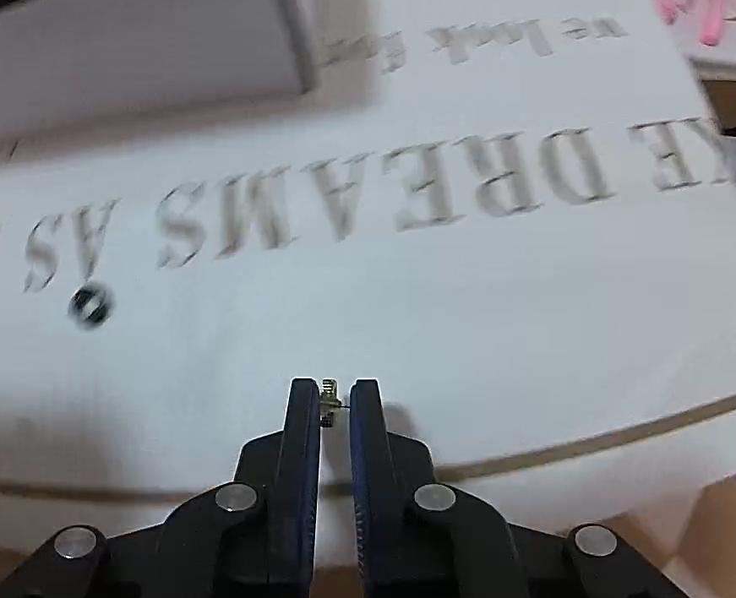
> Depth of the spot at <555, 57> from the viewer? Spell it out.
Seventeen centimetres
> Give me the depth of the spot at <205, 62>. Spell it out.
Sixteen centimetres
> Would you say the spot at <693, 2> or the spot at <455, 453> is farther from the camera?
The spot at <693, 2>
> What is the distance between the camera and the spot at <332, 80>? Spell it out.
Eighteen centimetres
